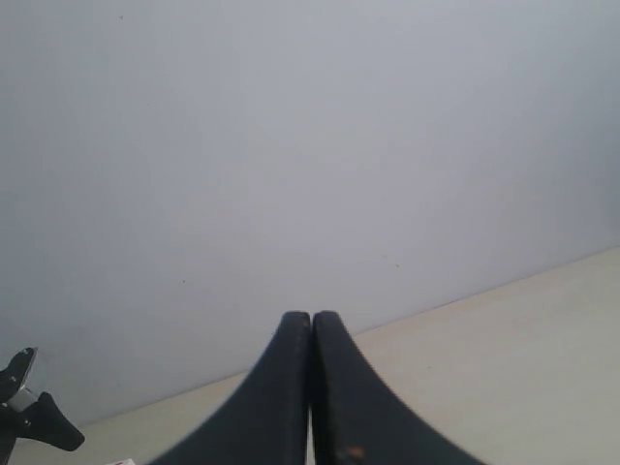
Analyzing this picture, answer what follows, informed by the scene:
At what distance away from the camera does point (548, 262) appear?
0.671 metres

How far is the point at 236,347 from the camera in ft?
2.236

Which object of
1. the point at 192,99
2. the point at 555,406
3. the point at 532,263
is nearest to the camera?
the point at 555,406

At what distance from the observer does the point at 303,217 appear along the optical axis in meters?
0.641

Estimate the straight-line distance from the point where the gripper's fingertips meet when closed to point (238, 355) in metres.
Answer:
0.598

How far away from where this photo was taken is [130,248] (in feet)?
2.102

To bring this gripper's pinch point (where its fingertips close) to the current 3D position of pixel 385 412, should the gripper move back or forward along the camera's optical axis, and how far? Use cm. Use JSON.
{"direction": "back", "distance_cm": 4.6}

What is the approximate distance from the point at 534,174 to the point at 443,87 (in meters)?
0.172

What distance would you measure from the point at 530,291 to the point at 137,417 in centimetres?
56.5

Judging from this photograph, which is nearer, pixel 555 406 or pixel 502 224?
pixel 555 406

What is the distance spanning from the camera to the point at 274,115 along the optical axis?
607 millimetres

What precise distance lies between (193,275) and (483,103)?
0.445 meters

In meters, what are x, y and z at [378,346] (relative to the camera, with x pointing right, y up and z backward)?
(0.092, -0.176, -0.632)

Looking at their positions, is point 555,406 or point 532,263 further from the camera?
point 532,263

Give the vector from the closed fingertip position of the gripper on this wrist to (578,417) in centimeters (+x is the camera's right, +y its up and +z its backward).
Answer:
(23.2, -14.2, -29.2)

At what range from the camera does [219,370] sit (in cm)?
68.9

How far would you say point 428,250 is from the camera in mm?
659

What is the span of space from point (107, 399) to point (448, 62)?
0.656 m

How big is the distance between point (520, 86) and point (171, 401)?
2.083 feet

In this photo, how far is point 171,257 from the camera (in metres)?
0.646

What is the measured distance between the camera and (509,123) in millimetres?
622

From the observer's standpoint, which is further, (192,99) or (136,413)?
(136,413)

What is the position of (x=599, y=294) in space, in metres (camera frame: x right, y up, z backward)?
(0.349, -0.097, -0.580)

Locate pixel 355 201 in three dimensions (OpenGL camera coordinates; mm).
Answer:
(62, 17, -638)

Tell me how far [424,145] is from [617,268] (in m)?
0.293

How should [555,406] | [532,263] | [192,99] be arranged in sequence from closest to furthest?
[555,406] < [192,99] < [532,263]

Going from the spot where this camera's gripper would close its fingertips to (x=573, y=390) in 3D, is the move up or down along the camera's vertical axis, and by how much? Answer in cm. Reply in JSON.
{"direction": "down", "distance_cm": 13.2}
